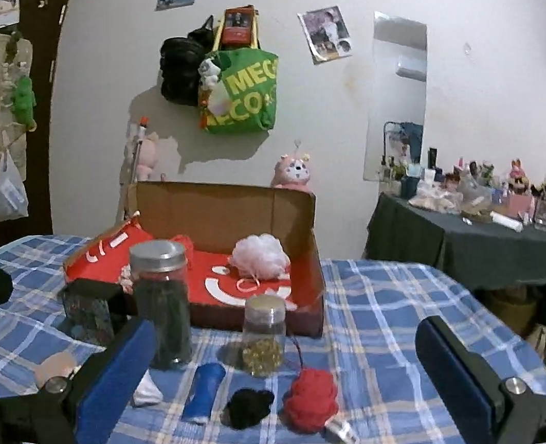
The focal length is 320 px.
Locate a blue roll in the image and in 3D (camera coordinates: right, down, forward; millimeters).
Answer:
[205,391], at (-62, 151, 249)

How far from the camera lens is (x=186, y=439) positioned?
205 millimetres

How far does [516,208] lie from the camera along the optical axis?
3.829 ft

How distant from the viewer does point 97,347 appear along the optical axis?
30.0cm

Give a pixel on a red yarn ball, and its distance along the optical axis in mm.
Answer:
(311, 397), 233 mm

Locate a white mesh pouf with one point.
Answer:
(261, 254)

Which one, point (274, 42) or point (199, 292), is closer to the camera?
point (199, 292)

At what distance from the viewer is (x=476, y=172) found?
129.9 cm

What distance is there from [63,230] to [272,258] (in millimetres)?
1631

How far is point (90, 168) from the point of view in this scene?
1.471 metres

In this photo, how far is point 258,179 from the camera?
4.828ft

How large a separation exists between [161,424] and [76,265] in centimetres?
27.5

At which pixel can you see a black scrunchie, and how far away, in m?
[247, 406], 0.220 m

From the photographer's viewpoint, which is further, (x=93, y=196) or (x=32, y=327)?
(x=93, y=196)

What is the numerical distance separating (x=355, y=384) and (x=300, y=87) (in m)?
1.337

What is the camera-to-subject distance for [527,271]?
33.09 inches

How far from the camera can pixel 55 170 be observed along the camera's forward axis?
1476 mm

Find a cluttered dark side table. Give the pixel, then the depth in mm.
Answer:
(489, 237), 818 mm

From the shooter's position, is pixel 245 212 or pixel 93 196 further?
pixel 93 196

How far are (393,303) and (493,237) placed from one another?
2.086 feet

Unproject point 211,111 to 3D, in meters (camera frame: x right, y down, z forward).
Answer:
(-0.260, -0.461, 1.252)

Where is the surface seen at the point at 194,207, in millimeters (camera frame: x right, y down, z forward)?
(-150, -28, 593)
